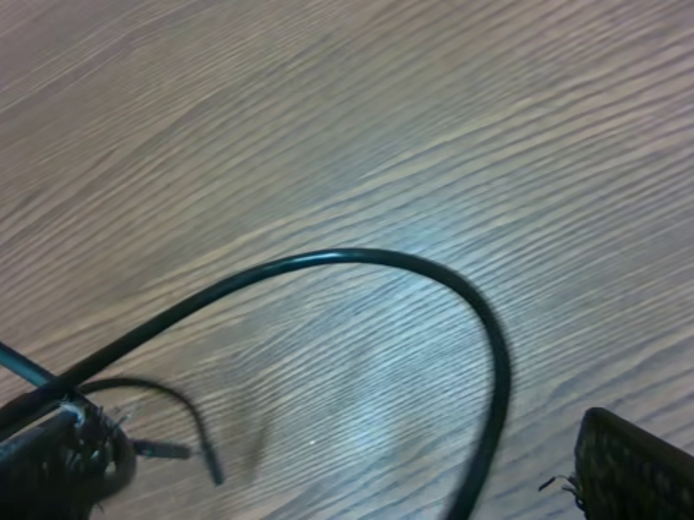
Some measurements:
**Question:** Is the point at (x=352, y=299) more distant from the camera than 100mm?
**Answer:** yes

**Question:** how far away is the point at (x=217, y=350) from the point at (x=470, y=356)
[millimeters]
**Answer:** 160

**Question:** What's the 3D distance the point at (x=352, y=299) to the point at (x=344, y=353), in millimeters?
**Answer:** 33

**Question:** Tell me the distance between the point at (x=477, y=101) and the point at (x=313, y=487). [millimeters]
**Answer:** 261

**Question:** How far is the point at (x=470, y=356) from me, looking through this camera, in millimeters?
**Answer:** 269

**Question:** Please tell me the depth of the point at (x=313, y=487) as seen from the camera. [millimeters]
**Answer:** 272

